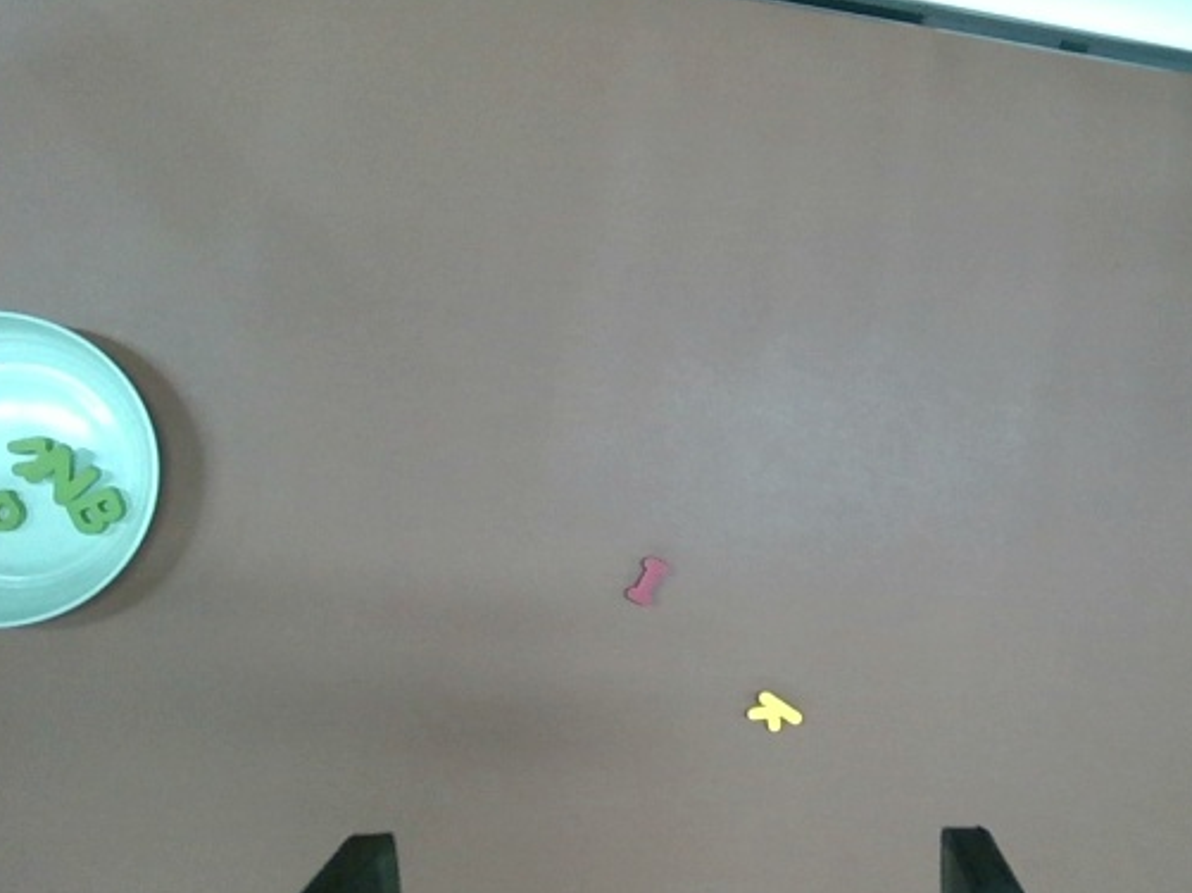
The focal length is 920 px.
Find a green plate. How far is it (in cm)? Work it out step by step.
Location: (44, 386)
Opposite edges: (63, 329), (63, 613)
Size in pixels = 613 − 329 = 284 px
True size ≈ 17.8 cm
Distance = focal length × true size ÷ size in pixels = 920 × 17.8 ÷ 284 = 57.7 cm
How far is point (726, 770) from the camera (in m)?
0.638
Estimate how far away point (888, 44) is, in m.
0.649
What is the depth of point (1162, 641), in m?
0.666
